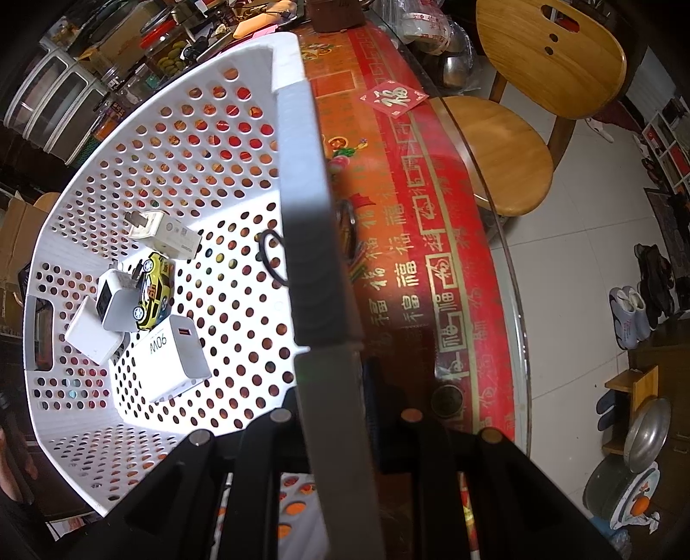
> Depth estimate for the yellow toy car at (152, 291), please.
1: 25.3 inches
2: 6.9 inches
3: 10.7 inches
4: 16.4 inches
2: 6.9 inches
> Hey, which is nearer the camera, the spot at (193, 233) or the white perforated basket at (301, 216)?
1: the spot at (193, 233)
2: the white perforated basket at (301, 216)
2: the white perforated basket at (301, 216)
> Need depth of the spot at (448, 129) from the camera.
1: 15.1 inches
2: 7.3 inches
2: 7.3 inches
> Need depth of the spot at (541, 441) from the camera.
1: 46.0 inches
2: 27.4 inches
2: 27.4 inches
